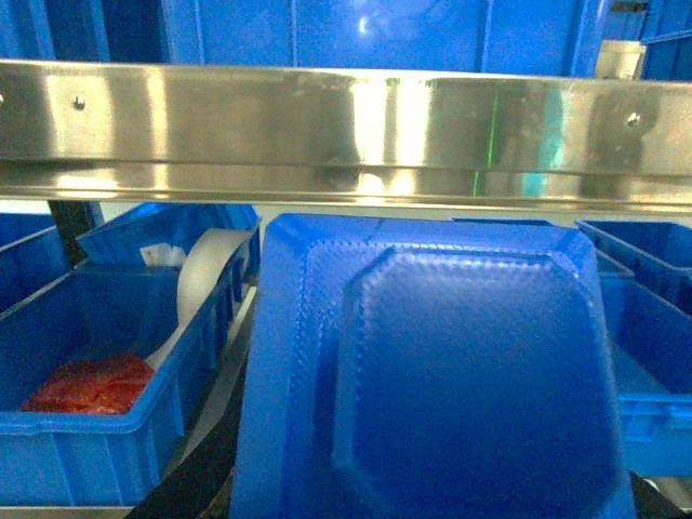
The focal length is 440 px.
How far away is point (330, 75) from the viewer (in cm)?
29.1

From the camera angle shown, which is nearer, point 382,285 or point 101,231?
point 382,285

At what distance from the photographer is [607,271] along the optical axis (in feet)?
3.54

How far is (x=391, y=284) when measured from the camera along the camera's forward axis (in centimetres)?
6.5

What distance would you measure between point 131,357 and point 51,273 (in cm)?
30.2

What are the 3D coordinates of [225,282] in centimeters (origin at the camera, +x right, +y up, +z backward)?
(-28.5, -2.7, -94.9)

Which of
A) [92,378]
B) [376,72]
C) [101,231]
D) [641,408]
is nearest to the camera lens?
[376,72]

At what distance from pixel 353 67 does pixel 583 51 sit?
0.17 metres

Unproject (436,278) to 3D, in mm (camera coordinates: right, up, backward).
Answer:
(12, -1, -65)

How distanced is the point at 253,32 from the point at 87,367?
815 millimetres

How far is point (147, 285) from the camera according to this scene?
0.95m

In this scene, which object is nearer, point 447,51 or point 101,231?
point 447,51

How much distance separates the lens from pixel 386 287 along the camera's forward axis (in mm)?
65

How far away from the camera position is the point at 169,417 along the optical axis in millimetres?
632

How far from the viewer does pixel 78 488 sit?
55.7 centimetres

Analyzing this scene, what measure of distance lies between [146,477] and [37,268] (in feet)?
2.10

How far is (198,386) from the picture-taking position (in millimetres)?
779

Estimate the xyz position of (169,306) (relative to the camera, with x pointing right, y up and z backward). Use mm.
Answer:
(-418, -81, -975)

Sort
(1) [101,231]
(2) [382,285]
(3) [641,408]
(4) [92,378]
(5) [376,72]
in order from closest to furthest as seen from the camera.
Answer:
(2) [382,285]
(5) [376,72]
(3) [641,408]
(4) [92,378]
(1) [101,231]

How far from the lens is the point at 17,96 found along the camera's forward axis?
0.30 metres

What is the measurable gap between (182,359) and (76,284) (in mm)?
428

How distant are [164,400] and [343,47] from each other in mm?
529

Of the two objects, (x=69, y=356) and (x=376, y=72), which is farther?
(x=69, y=356)
